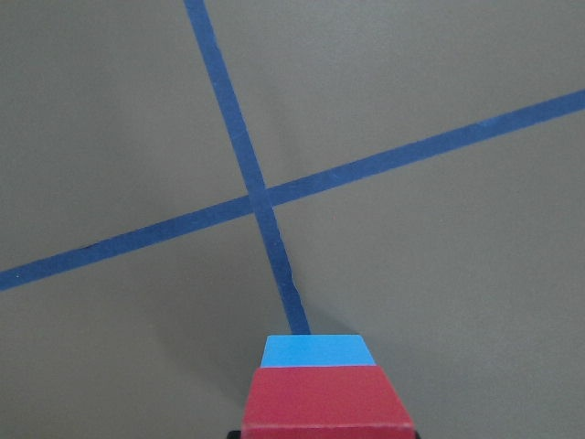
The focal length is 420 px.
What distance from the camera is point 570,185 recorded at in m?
0.222

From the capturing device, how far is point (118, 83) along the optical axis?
22.4 centimetres

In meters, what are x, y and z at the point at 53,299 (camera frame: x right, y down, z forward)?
(-0.128, 0.042, 0.227)

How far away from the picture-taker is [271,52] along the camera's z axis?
0.222 metres

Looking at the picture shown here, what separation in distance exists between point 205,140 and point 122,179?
0.049m

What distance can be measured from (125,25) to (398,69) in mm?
145

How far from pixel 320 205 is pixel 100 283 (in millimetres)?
125

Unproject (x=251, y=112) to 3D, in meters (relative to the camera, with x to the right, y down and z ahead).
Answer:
(-0.021, -0.058, 0.223)

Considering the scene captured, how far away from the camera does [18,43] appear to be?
22.4 cm

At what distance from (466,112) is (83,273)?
0.220 m

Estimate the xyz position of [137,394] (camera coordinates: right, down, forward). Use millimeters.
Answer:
(-83, 93, 228)

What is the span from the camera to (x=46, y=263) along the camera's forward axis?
227 millimetres

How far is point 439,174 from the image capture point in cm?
22.3

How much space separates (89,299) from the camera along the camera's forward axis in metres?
0.227

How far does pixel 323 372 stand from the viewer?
0.162 meters

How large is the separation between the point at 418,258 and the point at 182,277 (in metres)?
0.125

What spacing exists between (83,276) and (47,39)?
0.416 feet

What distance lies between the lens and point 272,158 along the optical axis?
0.224 m
